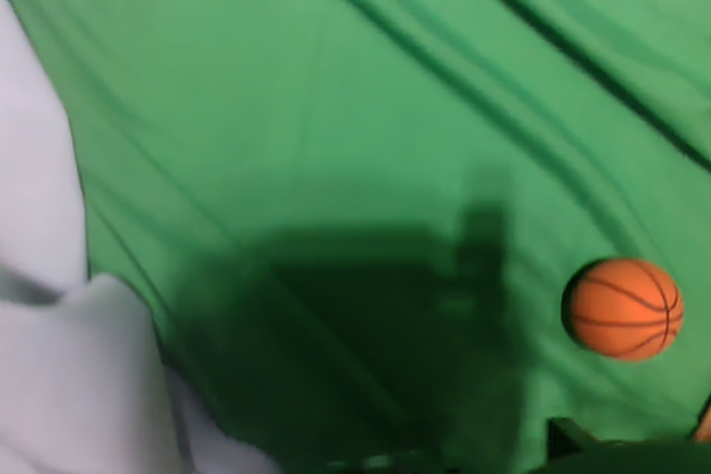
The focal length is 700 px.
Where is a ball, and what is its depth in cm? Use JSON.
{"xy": [626, 300], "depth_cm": 38.2}
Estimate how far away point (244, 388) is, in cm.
41.9
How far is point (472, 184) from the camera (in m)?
0.41
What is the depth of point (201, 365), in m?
0.41
